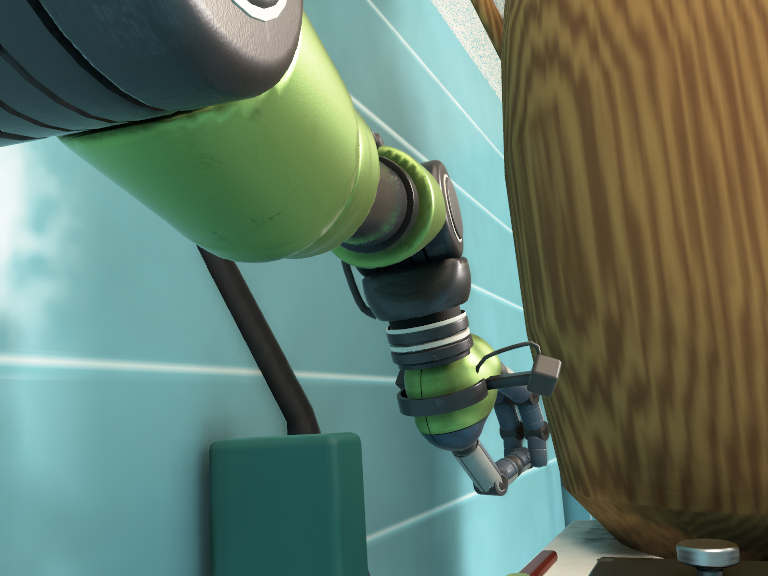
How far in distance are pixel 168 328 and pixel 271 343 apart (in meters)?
0.146

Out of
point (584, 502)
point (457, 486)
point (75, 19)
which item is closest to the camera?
point (75, 19)

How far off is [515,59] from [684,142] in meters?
0.323

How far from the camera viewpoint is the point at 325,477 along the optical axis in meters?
0.599

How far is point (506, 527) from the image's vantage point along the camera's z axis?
1.561 meters

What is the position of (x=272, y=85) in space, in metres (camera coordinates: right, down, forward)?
(-0.028, -0.051, 0.174)

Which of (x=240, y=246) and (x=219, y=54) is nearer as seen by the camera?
(x=219, y=54)

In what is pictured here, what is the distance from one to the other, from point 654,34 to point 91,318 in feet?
2.071

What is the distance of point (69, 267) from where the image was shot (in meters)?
0.553

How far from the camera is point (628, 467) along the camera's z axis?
2.532ft

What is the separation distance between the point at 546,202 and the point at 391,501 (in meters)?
0.496

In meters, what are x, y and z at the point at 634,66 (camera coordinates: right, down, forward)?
(0.273, -0.241, 0.754)

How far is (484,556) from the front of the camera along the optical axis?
1.395m

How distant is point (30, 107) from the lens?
0.510 feet

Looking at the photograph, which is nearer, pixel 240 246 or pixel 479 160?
pixel 240 246

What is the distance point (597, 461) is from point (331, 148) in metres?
0.693

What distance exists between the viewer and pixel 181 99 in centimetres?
15.7

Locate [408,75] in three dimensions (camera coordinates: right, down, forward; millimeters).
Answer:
(48, -415, 1354)

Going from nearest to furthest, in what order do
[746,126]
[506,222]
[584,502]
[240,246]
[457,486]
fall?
1. [240,246]
2. [746,126]
3. [584,502]
4. [457,486]
5. [506,222]

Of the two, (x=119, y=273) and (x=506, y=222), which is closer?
(x=119, y=273)

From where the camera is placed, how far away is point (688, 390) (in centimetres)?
70.7

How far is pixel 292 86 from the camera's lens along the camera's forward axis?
20.3cm

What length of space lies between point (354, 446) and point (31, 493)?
264 millimetres
